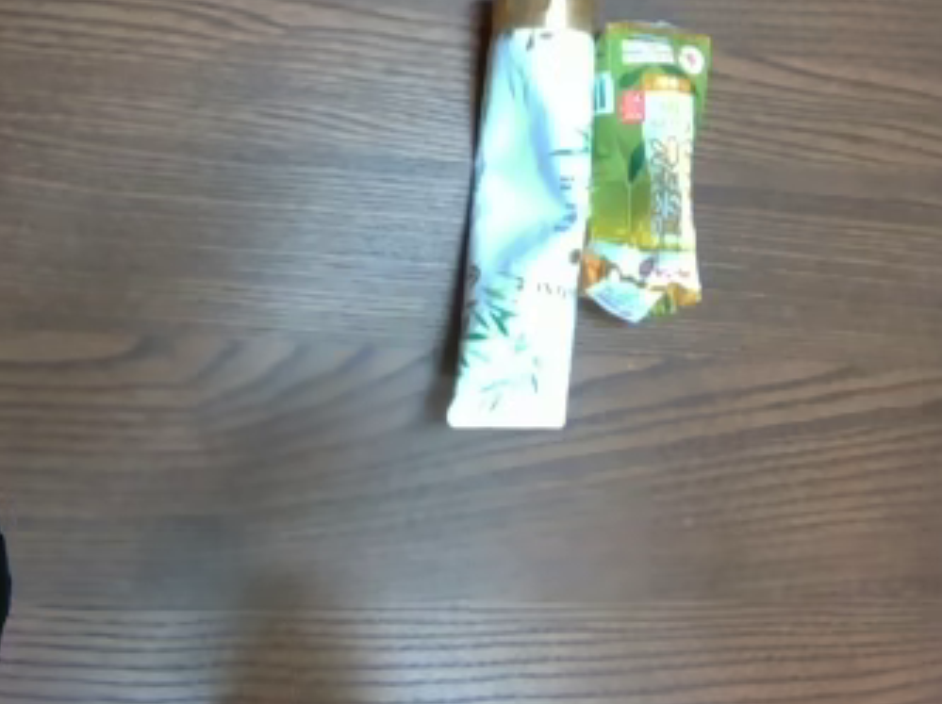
What's the remaining forward stroke to the green packet at [643, 281], in cm? Digits only.
29.5

Looking at the gripper, is the green packet at [643, 281] off to its left or its right?
right

